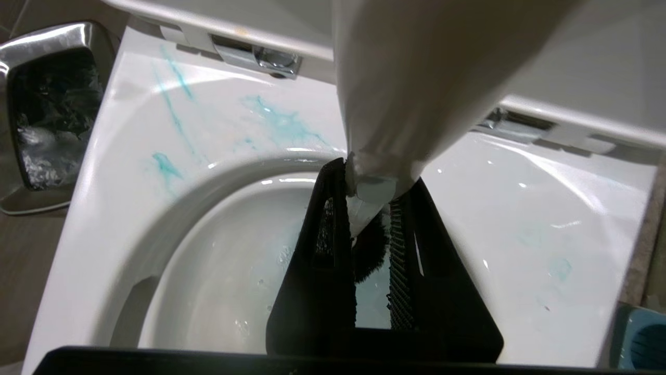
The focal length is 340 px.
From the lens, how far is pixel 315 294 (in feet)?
0.263

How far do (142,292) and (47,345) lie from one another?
6.5 cm

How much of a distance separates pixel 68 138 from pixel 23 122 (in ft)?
0.154

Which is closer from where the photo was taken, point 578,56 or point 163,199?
point 578,56

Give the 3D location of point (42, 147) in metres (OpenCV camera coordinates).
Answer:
(-0.361, -0.052, 0.410)

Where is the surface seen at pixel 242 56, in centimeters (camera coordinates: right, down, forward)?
(-6.3, -9.0, 22.7)

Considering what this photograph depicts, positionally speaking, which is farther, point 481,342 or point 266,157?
point 266,157

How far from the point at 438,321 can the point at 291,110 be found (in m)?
0.181

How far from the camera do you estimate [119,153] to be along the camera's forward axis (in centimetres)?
23.9

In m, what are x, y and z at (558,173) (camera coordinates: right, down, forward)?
(0.153, -0.011, 0.226)

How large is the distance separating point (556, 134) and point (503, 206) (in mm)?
55

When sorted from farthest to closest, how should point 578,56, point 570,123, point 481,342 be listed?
point 570,123
point 578,56
point 481,342

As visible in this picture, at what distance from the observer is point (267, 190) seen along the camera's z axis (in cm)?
28.5

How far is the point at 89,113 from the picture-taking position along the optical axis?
51.9 cm

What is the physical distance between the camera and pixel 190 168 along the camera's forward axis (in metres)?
0.233

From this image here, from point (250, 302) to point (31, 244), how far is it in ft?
1.502

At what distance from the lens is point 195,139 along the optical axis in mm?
234

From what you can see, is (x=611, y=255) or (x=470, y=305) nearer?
(x=470, y=305)

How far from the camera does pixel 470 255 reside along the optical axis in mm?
221

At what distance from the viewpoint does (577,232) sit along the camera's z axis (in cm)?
22.4

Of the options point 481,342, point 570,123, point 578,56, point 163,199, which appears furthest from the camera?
point 163,199

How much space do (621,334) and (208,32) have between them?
0.601 m

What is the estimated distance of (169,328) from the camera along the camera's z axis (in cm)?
31.1
